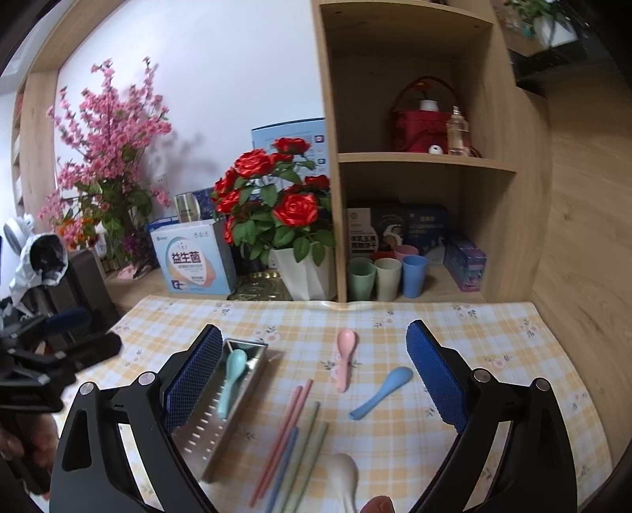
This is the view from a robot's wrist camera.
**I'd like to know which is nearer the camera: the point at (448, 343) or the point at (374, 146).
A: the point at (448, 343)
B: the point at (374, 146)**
A

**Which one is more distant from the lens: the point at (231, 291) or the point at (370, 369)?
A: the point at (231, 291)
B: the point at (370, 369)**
A

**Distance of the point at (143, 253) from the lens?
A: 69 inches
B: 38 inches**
B

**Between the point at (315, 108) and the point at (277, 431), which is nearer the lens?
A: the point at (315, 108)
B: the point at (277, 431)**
B

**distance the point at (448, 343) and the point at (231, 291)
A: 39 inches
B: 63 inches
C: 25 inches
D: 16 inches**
C

